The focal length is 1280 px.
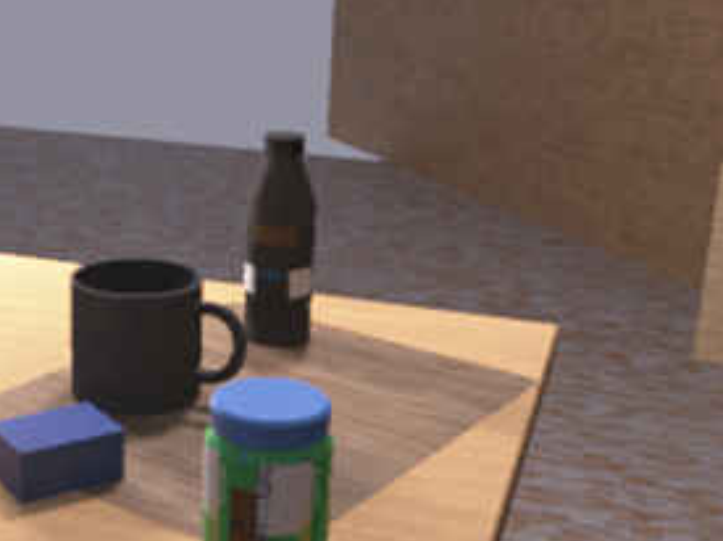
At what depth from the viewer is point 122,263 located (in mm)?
885

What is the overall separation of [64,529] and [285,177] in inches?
13.81

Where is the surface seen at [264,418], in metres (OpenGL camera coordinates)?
(-0.043, -0.065, -0.561)

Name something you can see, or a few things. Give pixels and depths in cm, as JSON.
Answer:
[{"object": "block", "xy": [56, 453], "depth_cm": 70.6}, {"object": "jar", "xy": [266, 508], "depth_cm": 56.7}, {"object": "bottle", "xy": [279, 245], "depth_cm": 94.6}, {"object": "mug", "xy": [143, 337], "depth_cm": 81.4}]

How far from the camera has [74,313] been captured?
0.828 metres

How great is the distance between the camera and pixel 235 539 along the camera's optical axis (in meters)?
0.574

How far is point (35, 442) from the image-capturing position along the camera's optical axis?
70.6 centimetres

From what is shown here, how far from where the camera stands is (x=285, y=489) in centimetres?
56.5

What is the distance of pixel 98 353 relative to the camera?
2.689 feet

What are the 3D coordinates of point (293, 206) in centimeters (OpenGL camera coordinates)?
(-5.0, 4.7, -94.0)

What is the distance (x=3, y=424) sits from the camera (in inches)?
28.60

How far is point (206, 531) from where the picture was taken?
1.932 ft

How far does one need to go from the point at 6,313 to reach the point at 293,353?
24.0cm
